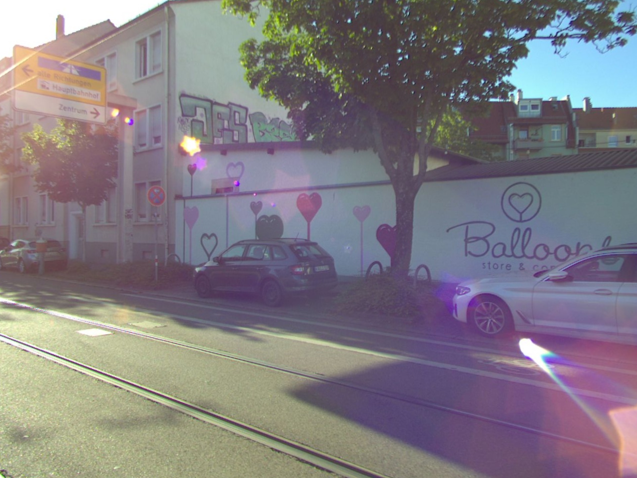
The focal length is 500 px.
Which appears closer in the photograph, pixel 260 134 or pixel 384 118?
pixel 384 118

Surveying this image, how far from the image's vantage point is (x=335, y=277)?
37.8 ft

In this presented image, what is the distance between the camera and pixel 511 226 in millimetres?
11365

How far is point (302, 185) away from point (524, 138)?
5285 cm

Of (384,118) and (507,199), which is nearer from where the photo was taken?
(384,118)

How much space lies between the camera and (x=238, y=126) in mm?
22502

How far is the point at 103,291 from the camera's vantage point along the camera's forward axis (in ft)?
49.3

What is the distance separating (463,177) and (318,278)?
544 centimetres

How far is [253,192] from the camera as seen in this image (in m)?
17.4

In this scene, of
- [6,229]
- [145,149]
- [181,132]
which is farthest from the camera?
[6,229]

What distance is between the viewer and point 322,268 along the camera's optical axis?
1134 cm

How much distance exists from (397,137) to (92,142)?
12607 millimetres

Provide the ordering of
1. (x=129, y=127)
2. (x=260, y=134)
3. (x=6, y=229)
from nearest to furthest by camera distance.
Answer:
1. (x=129, y=127)
2. (x=260, y=134)
3. (x=6, y=229)

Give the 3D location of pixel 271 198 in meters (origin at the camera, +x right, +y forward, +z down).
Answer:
(-1.54, 16.33, -1.31)

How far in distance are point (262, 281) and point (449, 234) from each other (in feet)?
15.4

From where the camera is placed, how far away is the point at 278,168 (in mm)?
16616

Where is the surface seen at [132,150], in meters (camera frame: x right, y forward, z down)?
(-6.99, 18.50, -3.22)

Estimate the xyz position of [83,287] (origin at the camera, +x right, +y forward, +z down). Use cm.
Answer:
(-780, 1647, 157)

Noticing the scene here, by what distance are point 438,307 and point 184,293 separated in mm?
7541

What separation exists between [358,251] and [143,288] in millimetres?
6506

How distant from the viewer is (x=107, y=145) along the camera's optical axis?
18.6 meters

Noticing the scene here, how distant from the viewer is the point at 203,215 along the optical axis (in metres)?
18.7

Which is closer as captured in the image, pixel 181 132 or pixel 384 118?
pixel 384 118
